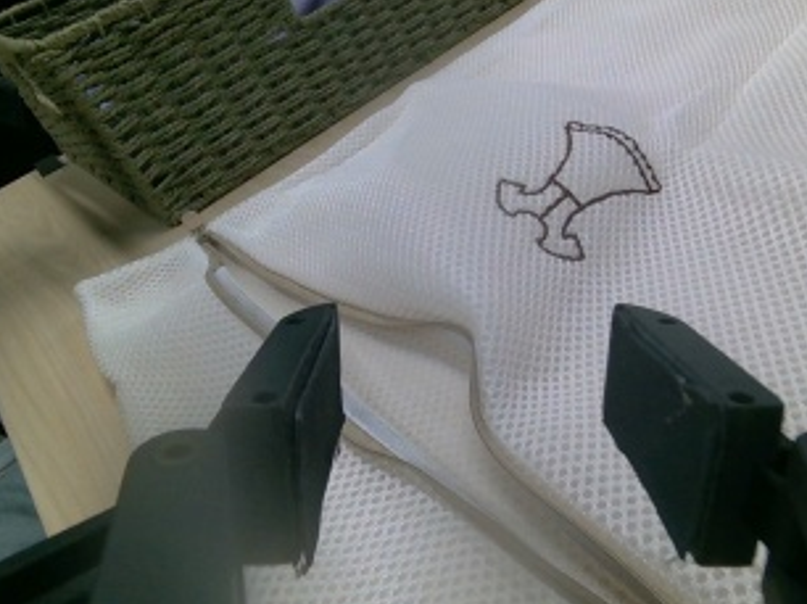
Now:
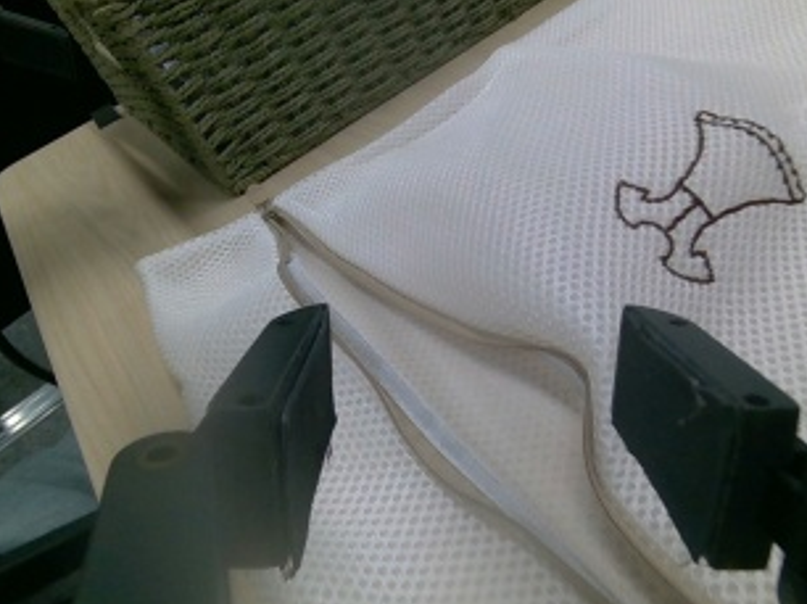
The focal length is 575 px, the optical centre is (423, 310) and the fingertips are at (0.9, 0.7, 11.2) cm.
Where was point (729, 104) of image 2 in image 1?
[594, 115]
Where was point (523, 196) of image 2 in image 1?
[422, 199]
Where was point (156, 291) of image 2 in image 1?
[94, 310]
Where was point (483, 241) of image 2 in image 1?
[389, 239]
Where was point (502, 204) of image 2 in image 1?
[408, 207]
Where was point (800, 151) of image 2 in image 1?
[653, 150]
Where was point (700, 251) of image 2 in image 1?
[571, 234]
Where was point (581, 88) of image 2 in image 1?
[475, 111]
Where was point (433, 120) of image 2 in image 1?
[353, 147]
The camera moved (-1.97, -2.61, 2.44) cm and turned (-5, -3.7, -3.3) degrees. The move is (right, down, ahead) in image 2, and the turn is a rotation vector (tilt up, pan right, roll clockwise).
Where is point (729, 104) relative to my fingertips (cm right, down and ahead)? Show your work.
Match in image 1: (594, 115)
Lens distortion: small
Corrected for the turn = (594, 115) rotated by (5, 3.7, 3.3) degrees = (655, 64)
Shift in x = 655 - 729 = -74 px
Pixels from centre = 655 - 423 = 232 px
Depth = (focal length * move right - pixels from centre * move ahead) / shift = (575 * (-1.97) - 232 * 2.44) / (-74) = (-1132.75 - 566.08) / (-74) = -1698.83 / (-74) = 23.0 cm
Right of the camera = (x - centre x) * depth / focal length = (729 - 423) * 23.0 / 575 = 12.2 cm
Down from the camera = (y - centre y) * depth / focal length = (104 - 310) * 23.0 / 575 = -8.2 cm
Offset = (right, down, depth) - fingertips = (12.2, -8.2, 23.0) - (0.9, 0.7, 11.2) = (11.3, -8.9, 11.8) cm
If I closed now, would that point be between the fingertips? no
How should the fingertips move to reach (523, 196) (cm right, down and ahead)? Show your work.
Match in image 1: (422, 199)
Lens distortion: small
Corrected for the turn = (422, 199) rotated by (5, 3.7, 3.3) degrees = (468, 147)
Shift in x = 468 - 523 = -55 px
Pixels from centre = 468 - 423 = 45 px
Depth = (focal length * move right - pixels from centre * move ahead) / shift = (575 * (-1.97) - 45 * 2.44) / (-55) = (-1132.75 - 109.8) / (-55) = -1242.55 / (-55) = 22.6 cm
Right of the camera = (x - centre x) * depth / focal length = (523 - 423) * 22.6 / 575 = 3.9 cm
Down from the camera = (y - centre y) * depth / focal length = (196 - 310) * 22.6 / 575 = -4.5 cm
Offset = (right, down, depth) - fingertips = (3.9, -4.5, 22.6) - (0.9, 0.7, 11.2) = (3.0, -5.2, 11.4) cm
If I closed now, would that point be between the fingertips? no
